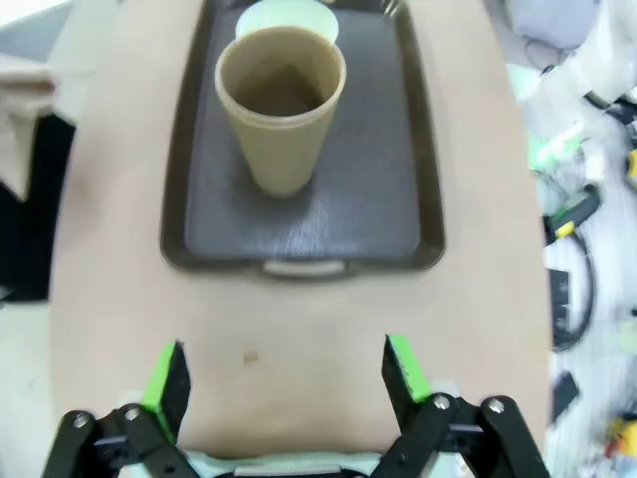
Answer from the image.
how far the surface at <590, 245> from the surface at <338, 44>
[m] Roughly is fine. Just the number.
0.59
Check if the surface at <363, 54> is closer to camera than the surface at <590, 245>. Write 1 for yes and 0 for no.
1
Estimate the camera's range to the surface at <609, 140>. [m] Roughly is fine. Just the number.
0.62
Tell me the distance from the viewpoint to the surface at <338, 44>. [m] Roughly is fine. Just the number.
0.42
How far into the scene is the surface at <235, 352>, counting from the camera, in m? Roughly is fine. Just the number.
0.34
